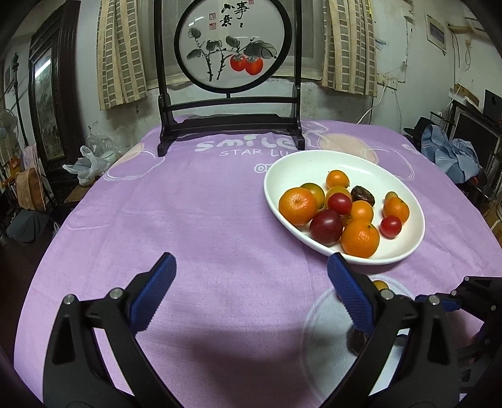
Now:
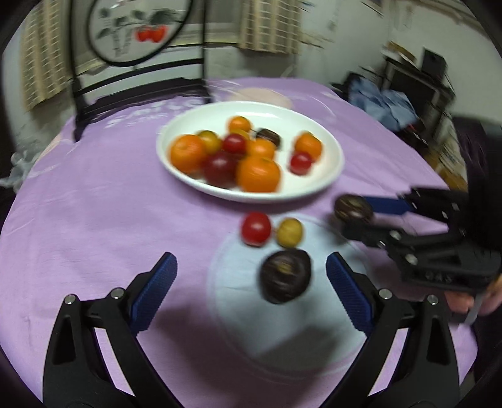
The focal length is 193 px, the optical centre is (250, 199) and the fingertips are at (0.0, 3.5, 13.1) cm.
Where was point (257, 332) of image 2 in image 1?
[334, 375]
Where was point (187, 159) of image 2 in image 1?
[299, 213]
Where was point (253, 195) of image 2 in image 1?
[354, 258]
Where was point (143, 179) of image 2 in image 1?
[244, 218]
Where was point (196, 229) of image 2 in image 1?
[297, 281]
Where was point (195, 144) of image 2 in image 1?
[307, 199]
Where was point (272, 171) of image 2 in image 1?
[373, 237]
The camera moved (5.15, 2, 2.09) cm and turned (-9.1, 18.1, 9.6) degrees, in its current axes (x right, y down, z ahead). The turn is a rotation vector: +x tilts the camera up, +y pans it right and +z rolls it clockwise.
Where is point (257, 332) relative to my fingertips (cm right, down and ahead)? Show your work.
In image 1: (334, 375)
Lens distortion: too large to triangulate
Depth: about 12.1 cm
Right of the camera: about 0.5 cm
Down from the camera: about 10.1 cm
From the fingertips = (right, down, depth) - fingertips = (0.5, 10.1, 12.1) - (0.0, 3.5, 13.1) = (0.5, 6.6, -1.0) cm
Between the fingers? no
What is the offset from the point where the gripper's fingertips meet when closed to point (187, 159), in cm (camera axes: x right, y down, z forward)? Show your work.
In image 1: (299, 213)
Lens distortion: too large to triangulate
Depth: about 18.6 cm
Right of the camera: about -6.5 cm
Down from the camera: about -4.1 cm
From the fingertips = (right, down, depth) - fingertips = (-6.5, -4.1, 18.6) - (0.0, 3.5, 13.1) = (-6.5, -7.6, 5.5) cm
Between the fingers? no
